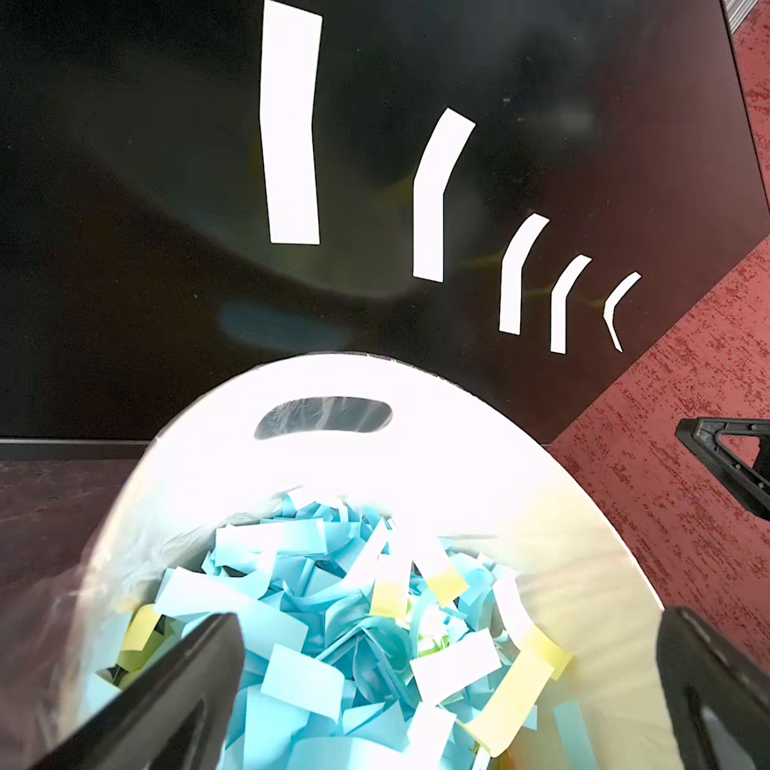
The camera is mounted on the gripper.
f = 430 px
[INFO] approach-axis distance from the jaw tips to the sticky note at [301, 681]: 48 mm
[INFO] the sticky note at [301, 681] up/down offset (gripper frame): down: 100 mm
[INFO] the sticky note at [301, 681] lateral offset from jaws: left: 63 mm
